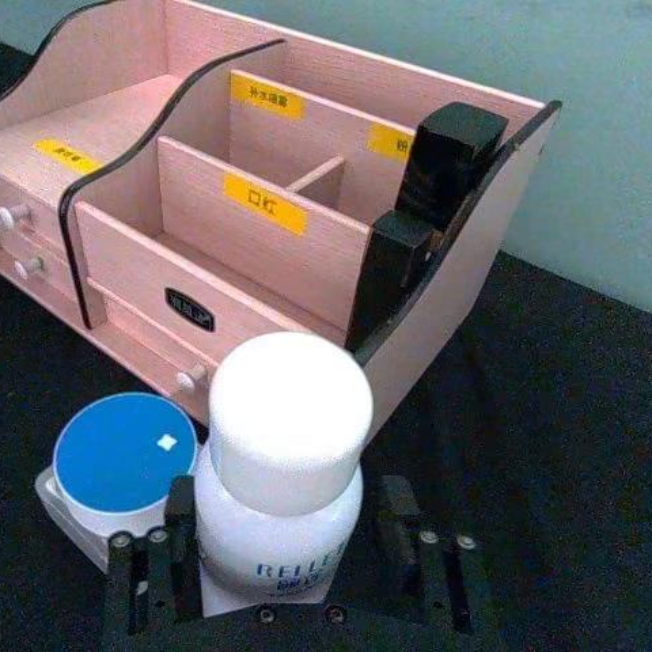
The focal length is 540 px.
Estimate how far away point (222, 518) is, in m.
0.14
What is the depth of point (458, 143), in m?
0.20
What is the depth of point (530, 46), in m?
0.34
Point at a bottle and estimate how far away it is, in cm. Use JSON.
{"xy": [277, 472], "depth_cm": 10.7}
